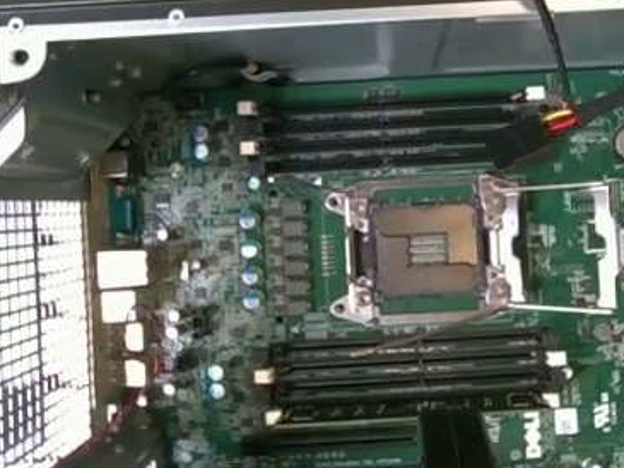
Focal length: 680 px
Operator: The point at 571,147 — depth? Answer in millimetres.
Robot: 344 millimetres
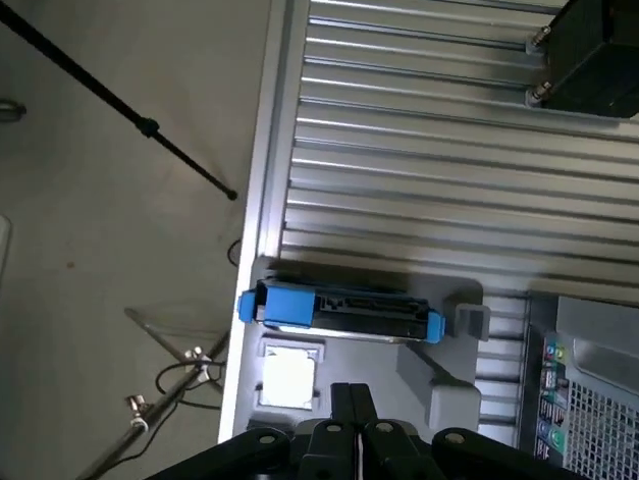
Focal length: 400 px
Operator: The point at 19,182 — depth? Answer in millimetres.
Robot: 1228 millimetres
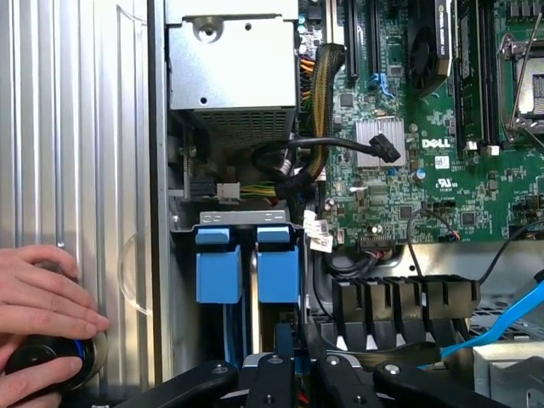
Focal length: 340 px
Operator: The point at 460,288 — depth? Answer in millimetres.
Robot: 236 millimetres
